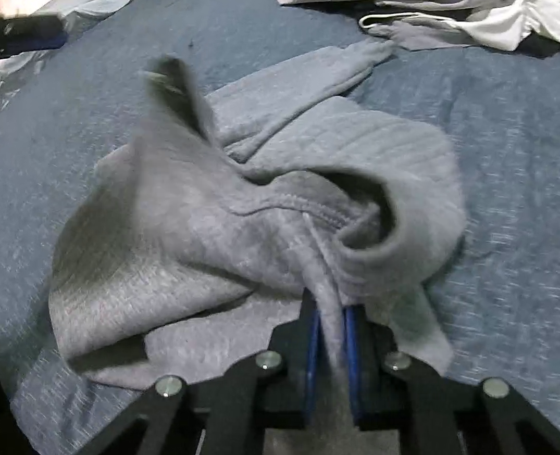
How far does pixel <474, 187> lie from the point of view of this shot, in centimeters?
approx. 26.8cm

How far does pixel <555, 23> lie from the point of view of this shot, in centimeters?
approx. 34.7cm

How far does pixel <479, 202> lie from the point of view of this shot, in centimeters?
approx. 25.9cm

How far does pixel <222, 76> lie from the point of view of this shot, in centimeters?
approx. 42.9cm

